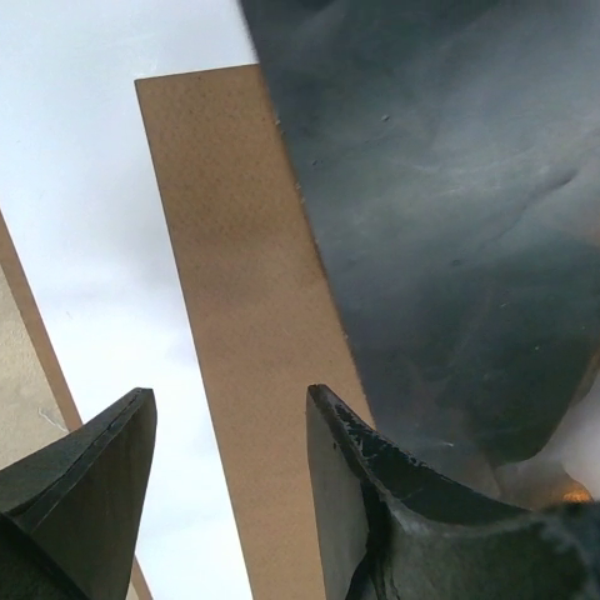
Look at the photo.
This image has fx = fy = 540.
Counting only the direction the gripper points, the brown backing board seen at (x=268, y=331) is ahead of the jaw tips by 3.7 centimetres.
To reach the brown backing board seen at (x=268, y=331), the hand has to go right.
